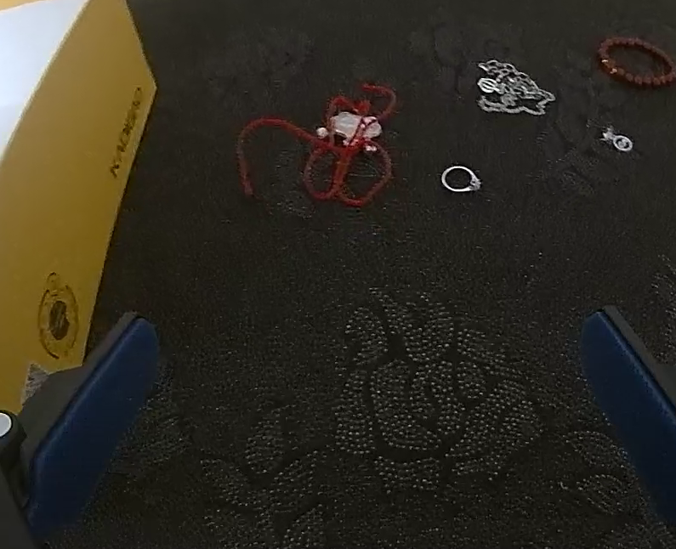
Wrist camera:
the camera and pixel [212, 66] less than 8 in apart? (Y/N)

N

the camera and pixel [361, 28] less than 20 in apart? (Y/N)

Y

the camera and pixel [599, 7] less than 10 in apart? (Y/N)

N

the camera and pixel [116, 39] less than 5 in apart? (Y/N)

N

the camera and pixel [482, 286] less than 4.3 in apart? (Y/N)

N

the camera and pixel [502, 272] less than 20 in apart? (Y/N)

Y

